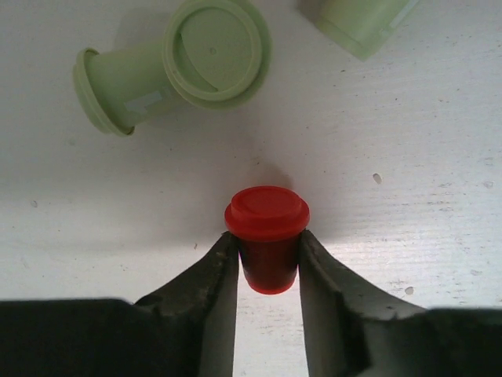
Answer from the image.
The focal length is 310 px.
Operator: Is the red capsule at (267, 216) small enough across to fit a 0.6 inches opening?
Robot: no
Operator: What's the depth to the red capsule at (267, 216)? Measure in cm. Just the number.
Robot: 11.9
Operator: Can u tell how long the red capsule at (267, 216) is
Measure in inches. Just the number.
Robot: 1.8
